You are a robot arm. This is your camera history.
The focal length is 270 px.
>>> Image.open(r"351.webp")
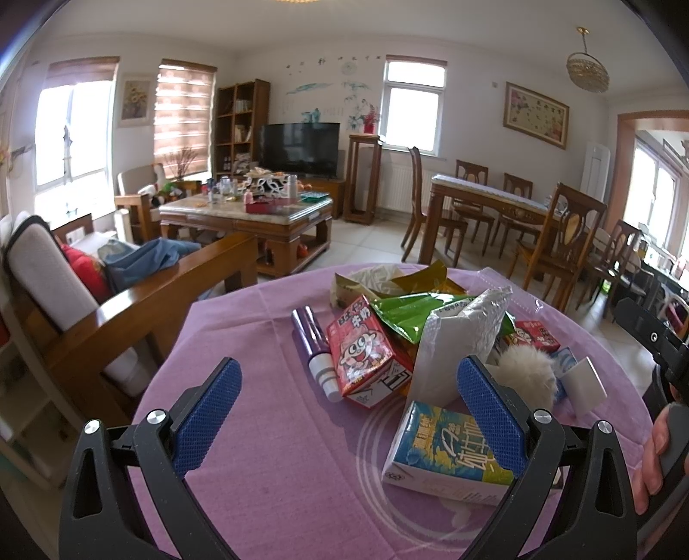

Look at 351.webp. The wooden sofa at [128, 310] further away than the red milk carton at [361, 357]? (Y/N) Y
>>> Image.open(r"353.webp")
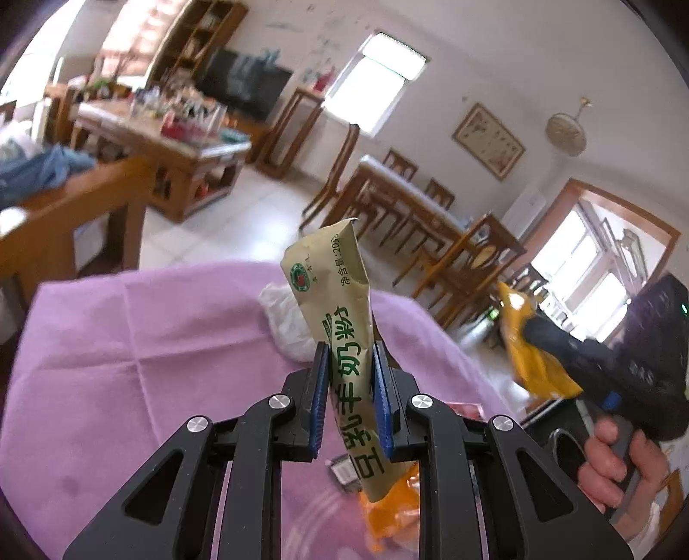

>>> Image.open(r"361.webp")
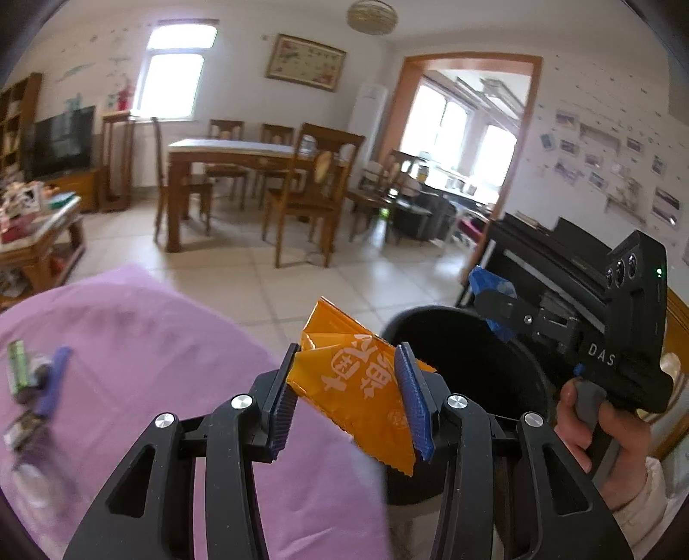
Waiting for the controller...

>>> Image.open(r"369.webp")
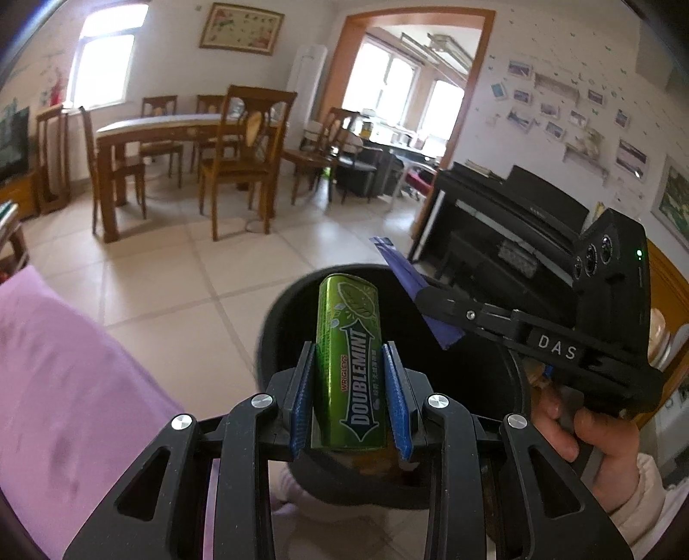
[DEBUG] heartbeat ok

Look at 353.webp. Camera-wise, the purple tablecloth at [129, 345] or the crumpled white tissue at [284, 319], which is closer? the purple tablecloth
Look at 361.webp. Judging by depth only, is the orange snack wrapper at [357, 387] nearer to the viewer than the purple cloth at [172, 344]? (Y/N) Y
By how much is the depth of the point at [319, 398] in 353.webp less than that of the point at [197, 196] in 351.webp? 86.3 inches
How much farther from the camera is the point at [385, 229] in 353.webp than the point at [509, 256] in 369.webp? 79.5 inches
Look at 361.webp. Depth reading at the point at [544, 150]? 59.4 inches
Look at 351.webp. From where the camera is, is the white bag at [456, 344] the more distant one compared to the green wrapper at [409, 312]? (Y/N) N
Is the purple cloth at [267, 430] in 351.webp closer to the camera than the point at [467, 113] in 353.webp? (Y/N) Y
